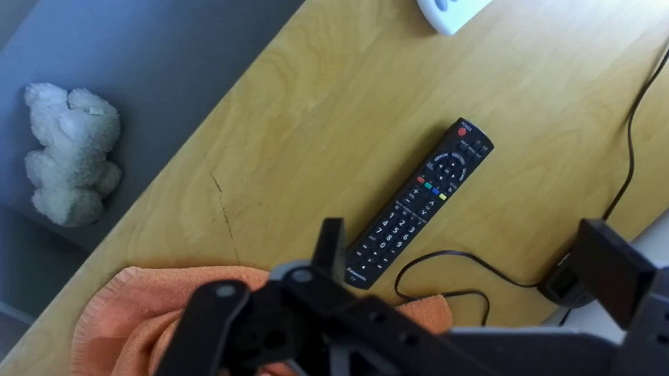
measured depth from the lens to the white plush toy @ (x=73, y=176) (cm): 54.4
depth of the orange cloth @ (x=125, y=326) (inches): 17.4
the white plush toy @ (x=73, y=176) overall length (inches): 6.9
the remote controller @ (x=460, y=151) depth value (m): 0.425
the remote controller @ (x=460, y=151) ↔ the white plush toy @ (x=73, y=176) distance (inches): 19.0
